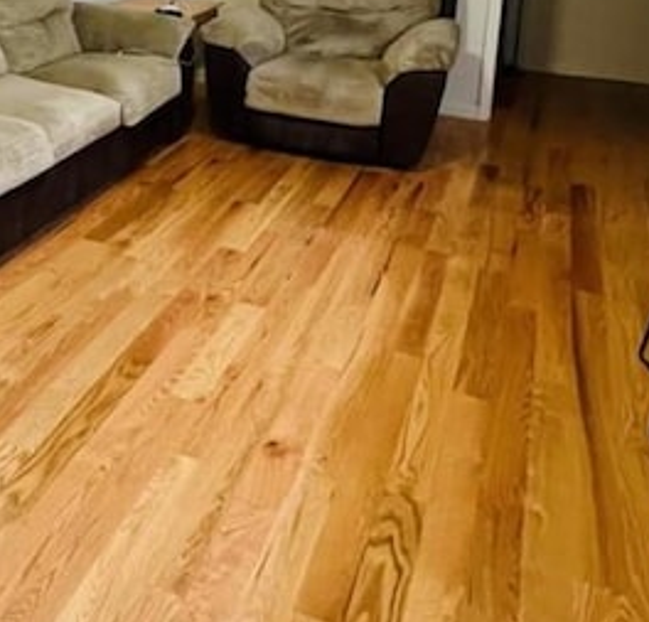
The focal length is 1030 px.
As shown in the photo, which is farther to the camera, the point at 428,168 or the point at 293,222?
the point at 428,168

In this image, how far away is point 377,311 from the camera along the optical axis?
11.4 ft

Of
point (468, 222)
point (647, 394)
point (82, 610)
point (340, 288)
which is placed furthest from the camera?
point (468, 222)

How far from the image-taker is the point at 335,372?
3045mm

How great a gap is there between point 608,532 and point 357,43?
3496 mm

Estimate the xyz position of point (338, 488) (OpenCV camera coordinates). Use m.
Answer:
(0.03, 0.43, 2.49)

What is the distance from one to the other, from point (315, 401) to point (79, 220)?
1667 millimetres

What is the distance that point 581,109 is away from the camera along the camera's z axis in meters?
6.41

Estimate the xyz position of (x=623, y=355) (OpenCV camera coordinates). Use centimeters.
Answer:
(88, 14, 329)

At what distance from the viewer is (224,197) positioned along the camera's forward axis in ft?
14.6

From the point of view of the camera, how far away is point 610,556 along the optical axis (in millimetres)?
2337

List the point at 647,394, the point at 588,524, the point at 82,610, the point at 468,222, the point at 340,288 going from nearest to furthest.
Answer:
the point at 82,610, the point at 588,524, the point at 647,394, the point at 340,288, the point at 468,222

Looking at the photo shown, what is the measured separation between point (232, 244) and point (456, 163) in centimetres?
162

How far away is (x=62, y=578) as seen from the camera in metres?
2.07

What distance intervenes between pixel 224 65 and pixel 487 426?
285 cm

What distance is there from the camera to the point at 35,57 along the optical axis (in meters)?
4.61

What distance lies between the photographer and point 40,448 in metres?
2.51

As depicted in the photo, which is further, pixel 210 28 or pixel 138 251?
pixel 210 28

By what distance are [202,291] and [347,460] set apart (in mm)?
1126

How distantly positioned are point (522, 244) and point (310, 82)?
4.57 ft

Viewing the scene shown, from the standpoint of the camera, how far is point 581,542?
2.38 meters

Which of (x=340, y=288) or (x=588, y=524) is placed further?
(x=340, y=288)

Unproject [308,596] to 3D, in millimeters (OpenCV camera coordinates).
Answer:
(-36, 588, 2119)
